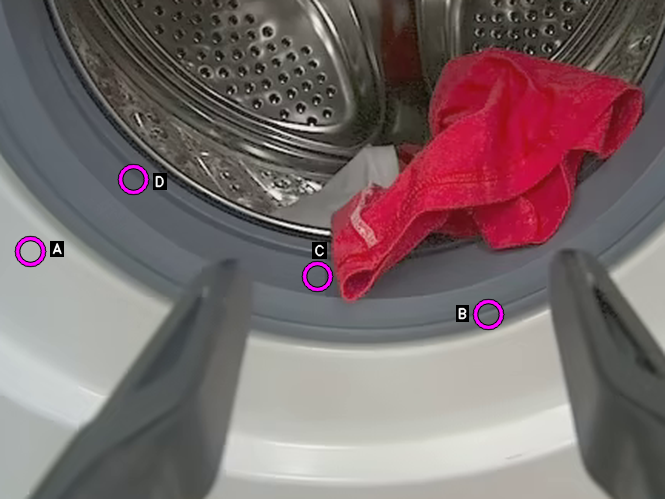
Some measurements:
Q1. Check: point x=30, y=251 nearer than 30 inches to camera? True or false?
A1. true

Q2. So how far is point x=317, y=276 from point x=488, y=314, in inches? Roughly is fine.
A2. 3

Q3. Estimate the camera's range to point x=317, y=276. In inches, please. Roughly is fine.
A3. 15

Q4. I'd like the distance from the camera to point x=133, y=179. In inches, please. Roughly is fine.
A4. 14

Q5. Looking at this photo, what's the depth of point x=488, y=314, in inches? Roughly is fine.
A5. 14

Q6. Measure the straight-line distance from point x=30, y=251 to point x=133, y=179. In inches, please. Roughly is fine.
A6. 2

